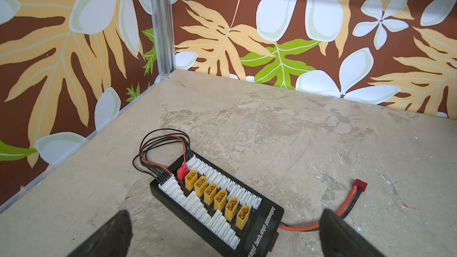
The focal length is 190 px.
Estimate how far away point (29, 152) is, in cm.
26.2
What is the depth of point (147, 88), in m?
0.508
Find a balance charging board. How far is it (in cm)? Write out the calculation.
Pixel: (215, 204)
Opposite edges: (171, 164), (271, 248)
Size in the image = sqrt((271 - 171)^2 + (248 - 164)^2) = 131 px
Physical size ≈ 13.8 cm
Depth = focal length * physical size / size in the image = 190 * 13.8 / 131 = 20.0 cm
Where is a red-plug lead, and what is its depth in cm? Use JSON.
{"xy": [359, 185], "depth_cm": 24.8}
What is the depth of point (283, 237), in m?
0.199
